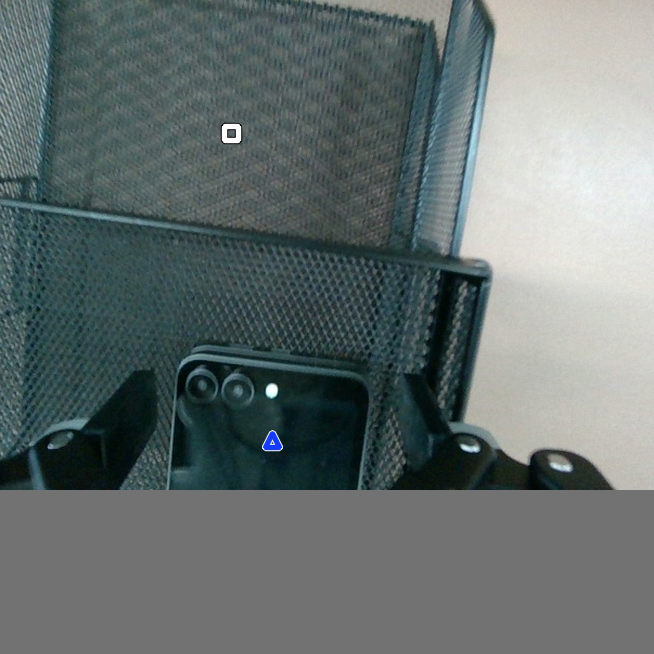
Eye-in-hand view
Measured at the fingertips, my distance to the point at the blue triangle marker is 0.02 metres.
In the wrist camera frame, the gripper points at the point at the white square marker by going up.
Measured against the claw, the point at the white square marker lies left.
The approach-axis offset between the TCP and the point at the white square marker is 0.13 metres.
